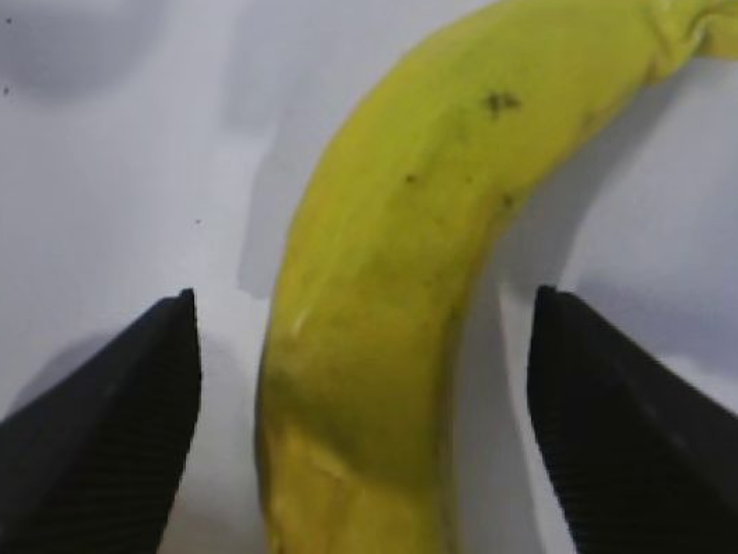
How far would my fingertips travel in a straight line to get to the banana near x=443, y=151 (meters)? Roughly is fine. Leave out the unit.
0.04
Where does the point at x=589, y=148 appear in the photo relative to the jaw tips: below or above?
above
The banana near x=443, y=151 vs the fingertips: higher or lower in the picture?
higher
